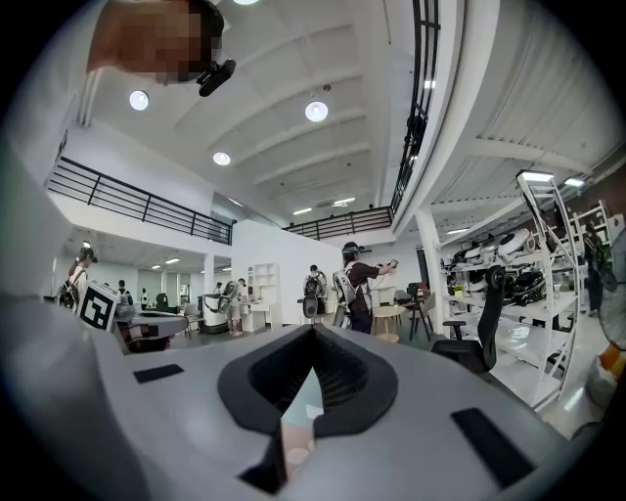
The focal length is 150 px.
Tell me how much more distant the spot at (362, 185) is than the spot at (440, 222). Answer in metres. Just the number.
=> 3.60
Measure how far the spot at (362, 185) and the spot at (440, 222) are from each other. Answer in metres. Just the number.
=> 4.71
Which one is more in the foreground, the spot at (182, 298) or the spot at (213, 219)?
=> spot at (213, 219)
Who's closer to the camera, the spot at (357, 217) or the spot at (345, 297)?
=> spot at (345, 297)
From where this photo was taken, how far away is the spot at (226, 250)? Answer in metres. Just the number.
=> 4.85
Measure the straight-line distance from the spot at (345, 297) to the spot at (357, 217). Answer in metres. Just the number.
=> 4.36
